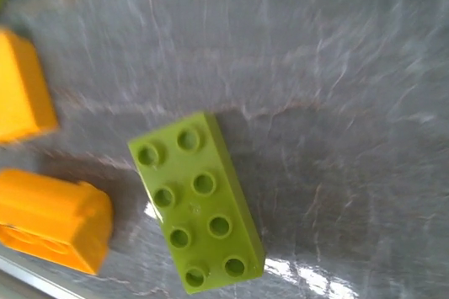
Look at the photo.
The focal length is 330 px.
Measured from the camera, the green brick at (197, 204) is 12.0 cm away.
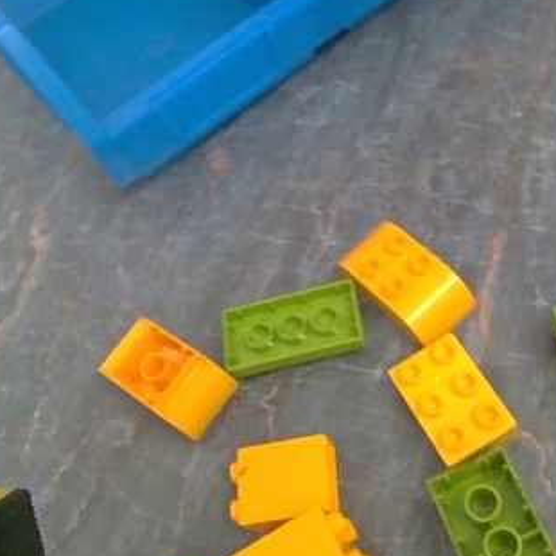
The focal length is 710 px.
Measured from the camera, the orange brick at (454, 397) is 28.2 cm away.
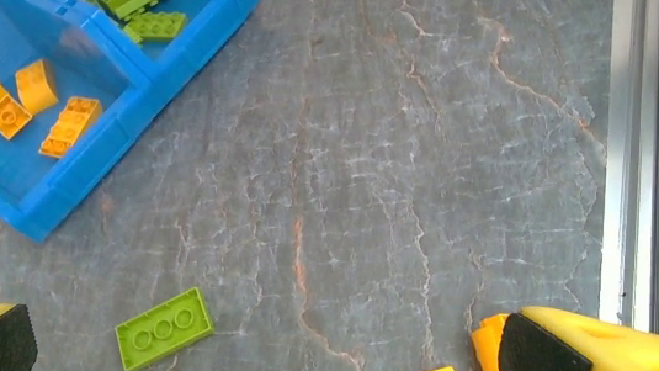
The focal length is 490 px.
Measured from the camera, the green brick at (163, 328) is 33.2 cm away.
